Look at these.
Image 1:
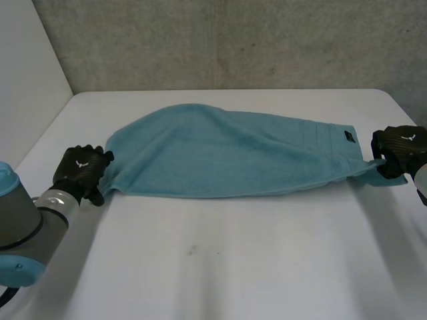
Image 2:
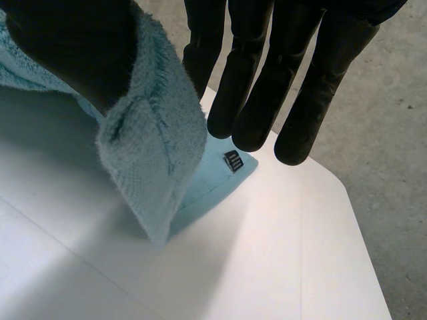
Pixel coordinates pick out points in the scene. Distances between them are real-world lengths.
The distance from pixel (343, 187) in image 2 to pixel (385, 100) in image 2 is 206 mm.
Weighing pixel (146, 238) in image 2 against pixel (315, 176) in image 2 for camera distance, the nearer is pixel (146, 238) in image 2.
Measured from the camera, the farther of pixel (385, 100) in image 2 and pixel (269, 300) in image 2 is pixel (385, 100) in image 2.
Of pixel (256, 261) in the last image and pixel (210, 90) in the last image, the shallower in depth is pixel (256, 261) in the last image.
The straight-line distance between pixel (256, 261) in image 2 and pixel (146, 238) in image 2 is 109 mm.
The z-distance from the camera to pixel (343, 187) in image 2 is 592 mm.
